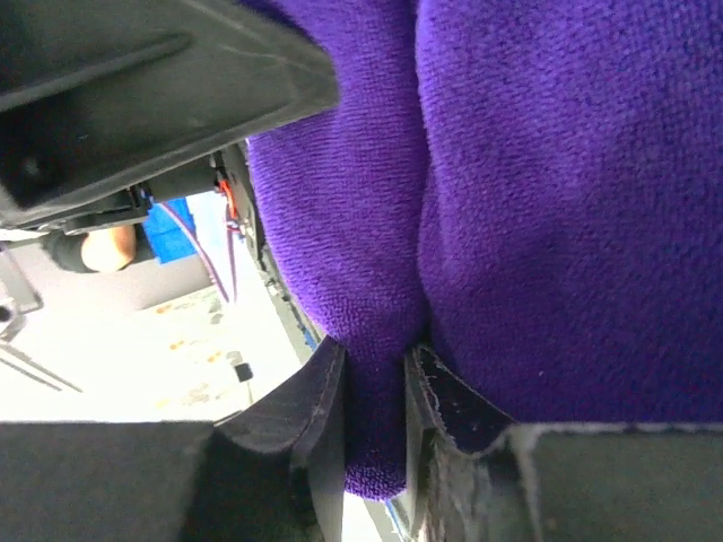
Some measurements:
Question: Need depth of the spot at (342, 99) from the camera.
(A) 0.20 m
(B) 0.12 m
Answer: B

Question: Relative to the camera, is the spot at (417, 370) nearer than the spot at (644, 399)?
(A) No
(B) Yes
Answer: A

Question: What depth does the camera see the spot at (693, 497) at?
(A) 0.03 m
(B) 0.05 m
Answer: A

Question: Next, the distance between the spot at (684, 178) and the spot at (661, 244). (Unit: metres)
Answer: 0.01 m.

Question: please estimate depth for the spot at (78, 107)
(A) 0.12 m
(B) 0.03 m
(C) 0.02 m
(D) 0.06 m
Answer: A

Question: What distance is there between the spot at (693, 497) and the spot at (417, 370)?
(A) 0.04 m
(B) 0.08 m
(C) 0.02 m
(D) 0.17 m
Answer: B

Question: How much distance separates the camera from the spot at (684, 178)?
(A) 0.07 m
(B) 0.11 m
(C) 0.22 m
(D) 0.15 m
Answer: A

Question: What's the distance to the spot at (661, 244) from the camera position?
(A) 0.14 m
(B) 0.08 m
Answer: B

